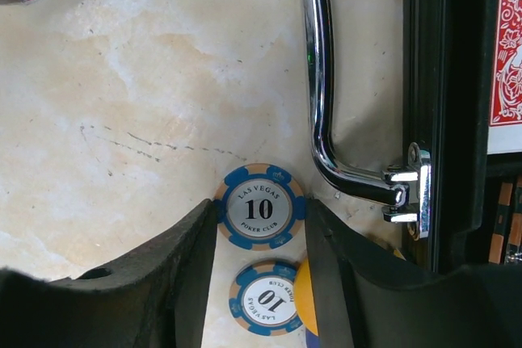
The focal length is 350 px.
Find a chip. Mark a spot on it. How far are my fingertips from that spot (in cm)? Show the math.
Where the fingertips would meet: pixel (262, 204), depth ≈ 14.9 cm
Chip: pixel (258, 198), depth ≈ 14.8 cm
Forward = object depth - fingertip depth = 14.8 - 14.9 = -0.1 cm
Right of the fingertips ≈ -0.2 cm
Down from the fingertips ≈ -0.3 cm
Distance = √(forward² + right² + down²) = √((-0.1)² + (-0.2)² + (-0.3)²) = 0.4 cm
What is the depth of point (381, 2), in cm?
13.1
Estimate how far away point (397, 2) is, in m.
0.13
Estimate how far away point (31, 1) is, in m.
0.13
